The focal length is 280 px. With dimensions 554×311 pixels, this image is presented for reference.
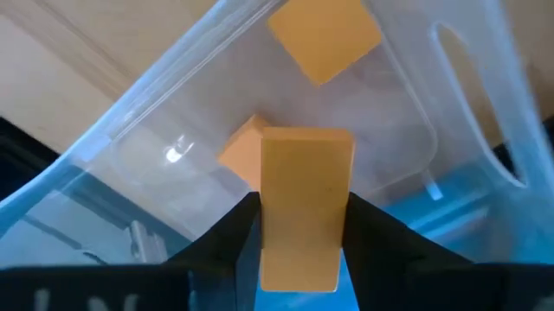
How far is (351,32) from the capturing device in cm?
11.1

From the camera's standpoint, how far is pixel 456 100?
0.459ft

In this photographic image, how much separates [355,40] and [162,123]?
0.120 meters

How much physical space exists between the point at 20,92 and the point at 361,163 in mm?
214

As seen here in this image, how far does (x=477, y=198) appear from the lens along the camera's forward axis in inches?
6.73

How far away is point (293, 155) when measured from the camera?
88 millimetres

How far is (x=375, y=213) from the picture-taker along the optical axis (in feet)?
0.264

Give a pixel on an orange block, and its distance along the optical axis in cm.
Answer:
(305, 203), 9.2 cm

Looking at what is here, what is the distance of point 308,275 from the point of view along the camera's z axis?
4.02 inches

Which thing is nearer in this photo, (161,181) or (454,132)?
(454,132)

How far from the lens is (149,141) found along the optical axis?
7.07 inches

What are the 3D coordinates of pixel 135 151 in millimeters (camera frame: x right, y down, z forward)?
(-92, -2, 186)

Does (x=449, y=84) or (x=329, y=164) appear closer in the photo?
(x=329, y=164)

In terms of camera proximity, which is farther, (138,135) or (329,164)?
(138,135)

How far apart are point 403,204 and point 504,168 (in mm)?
58

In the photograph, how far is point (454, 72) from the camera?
133 millimetres

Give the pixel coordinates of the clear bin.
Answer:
(130, 130)

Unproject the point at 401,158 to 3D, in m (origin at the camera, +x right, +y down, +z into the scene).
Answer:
(0.075, 0.002, 0.163)
